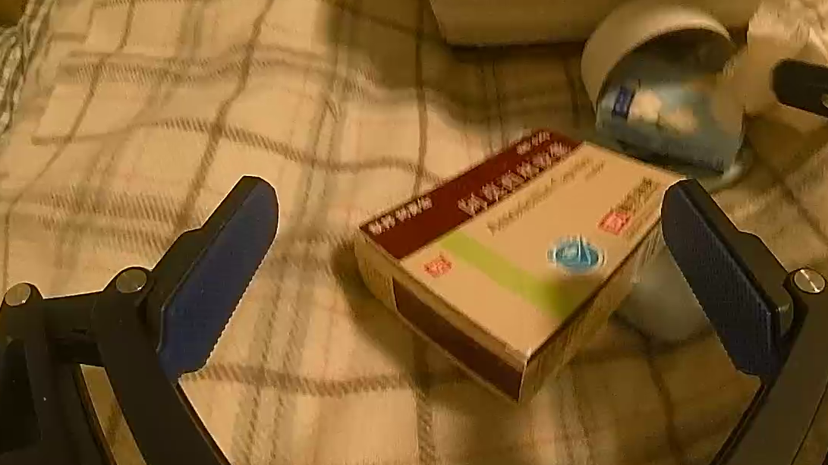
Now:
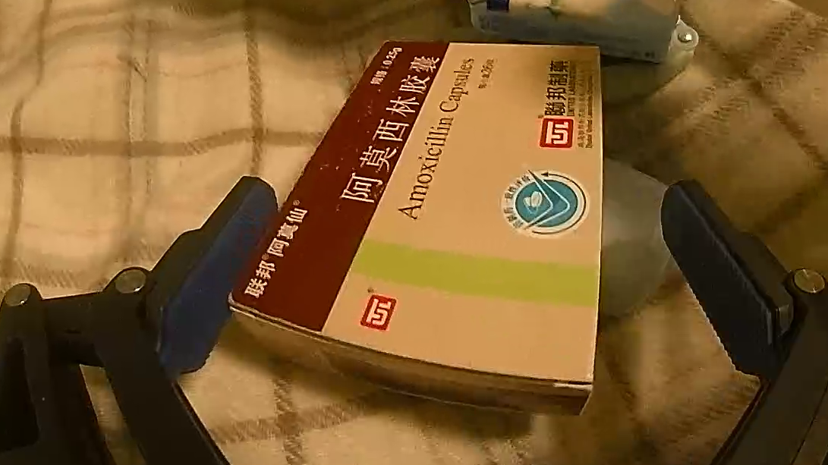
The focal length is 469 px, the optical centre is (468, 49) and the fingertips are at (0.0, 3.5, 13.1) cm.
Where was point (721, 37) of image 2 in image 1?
[769, 156]
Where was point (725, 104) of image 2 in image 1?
[764, 204]
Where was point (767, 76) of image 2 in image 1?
[797, 184]
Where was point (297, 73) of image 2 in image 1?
[452, 137]
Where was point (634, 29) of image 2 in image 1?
[711, 144]
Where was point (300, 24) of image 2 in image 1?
[457, 104]
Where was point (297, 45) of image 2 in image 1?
[453, 118]
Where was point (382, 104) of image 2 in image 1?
[514, 164]
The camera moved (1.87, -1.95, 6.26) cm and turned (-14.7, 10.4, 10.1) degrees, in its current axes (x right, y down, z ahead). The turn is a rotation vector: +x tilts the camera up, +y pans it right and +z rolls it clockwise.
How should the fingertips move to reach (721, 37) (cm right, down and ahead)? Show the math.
Same point in image 1: (769, 156)
Lens distortion: too large to triangulate
Depth ≈ 16.0 cm
Right of the camera ≈ 9.6 cm
Down from the camera ≈ -0.4 cm
Offset = (right, down, depth) - fingertips = (9.6, -0.4, 16.0) - (0.0, 3.5, 13.1) = (9.6, -3.9, 2.9) cm
Between the fingers? no
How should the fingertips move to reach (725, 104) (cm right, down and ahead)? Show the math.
Same point in image 1: (764, 204)
Lens distortion: too large to triangulate
Depth ≈ 14.5 cm
Right of the camera ≈ 8.9 cm
Down from the camera ≈ 1.9 cm
Offset = (right, down, depth) - fingertips = (8.9, 1.9, 14.5) - (0.0, 3.5, 13.1) = (8.9, -1.6, 1.4) cm
Between the fingers? no
